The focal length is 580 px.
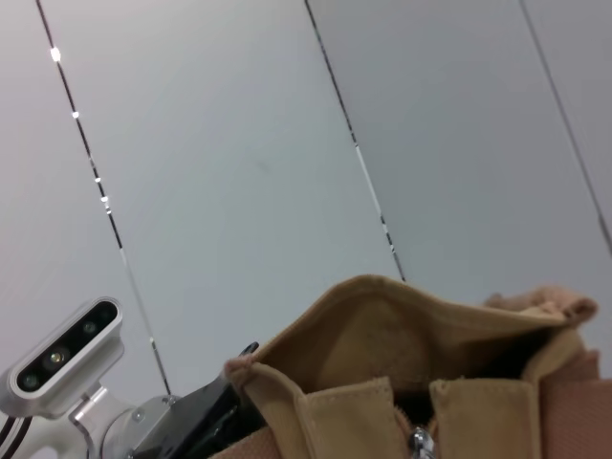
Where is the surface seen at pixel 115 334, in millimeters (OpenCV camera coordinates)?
(-115, 60, 341)

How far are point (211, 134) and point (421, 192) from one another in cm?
32.5

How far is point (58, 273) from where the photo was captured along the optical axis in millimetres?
761

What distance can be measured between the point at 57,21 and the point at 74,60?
0.188 ft

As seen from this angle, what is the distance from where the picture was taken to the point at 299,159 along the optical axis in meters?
0.916

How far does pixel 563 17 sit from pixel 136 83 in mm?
560

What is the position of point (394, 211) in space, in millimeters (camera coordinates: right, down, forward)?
(131, -31, 922)

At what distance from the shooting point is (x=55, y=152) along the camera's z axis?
778 mm

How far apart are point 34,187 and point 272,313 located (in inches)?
14.42

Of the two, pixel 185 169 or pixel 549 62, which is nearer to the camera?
pixel 549 62

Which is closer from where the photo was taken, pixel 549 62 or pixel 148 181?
pixel 549 62

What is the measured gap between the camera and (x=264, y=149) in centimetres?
89.5

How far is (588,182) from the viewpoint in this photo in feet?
2.137

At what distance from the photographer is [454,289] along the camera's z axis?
0.857 m

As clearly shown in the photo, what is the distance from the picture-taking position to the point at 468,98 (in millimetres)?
754

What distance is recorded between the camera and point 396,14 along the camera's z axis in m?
0.816

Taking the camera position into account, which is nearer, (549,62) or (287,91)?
(549,62)

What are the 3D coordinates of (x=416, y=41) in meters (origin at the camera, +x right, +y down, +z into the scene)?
(0.143, -0.260, 0.800)

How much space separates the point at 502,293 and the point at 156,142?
52.6 centimetres

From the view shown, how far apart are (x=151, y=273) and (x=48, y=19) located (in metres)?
0.374

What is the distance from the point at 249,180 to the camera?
0.879 meters
